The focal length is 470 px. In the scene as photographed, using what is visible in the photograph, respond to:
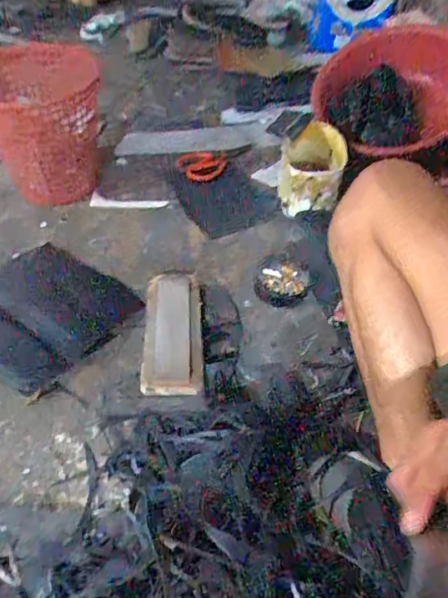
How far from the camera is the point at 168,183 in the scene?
1090mm

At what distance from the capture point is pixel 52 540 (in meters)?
0.542

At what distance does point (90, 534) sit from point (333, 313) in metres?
0.492

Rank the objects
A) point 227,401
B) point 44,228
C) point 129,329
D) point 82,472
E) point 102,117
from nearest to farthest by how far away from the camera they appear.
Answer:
point 82,472
point 227,401
point 129,329
point 102,117
point 44,228

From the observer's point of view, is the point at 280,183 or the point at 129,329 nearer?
the point at 129,329

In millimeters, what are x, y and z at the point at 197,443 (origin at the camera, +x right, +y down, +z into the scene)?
(-36, 194, 621)

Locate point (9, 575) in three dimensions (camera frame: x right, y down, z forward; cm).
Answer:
(-23.9, 30.9, 50.7)

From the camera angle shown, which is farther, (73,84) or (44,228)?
(44,228)

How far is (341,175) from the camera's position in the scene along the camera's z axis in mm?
924

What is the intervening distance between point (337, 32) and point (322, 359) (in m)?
1.232

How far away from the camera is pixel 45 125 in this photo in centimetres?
87.9

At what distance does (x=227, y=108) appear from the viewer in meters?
1.142

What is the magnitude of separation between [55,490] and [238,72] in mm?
1021

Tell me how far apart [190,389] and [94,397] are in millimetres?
152

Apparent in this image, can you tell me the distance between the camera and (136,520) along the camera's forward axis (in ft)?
1.807

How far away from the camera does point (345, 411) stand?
2.151ft

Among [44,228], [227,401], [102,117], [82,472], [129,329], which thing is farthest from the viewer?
[44,228]

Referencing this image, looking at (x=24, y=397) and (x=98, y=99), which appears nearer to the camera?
(x=24, y=397)

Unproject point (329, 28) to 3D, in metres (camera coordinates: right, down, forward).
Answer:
(0.329, -0.840, 1.494)

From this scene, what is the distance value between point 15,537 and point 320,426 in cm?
40.8

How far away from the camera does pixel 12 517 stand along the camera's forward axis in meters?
0.558

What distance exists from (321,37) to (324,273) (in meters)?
1.025

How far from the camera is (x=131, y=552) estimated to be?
0.515 m
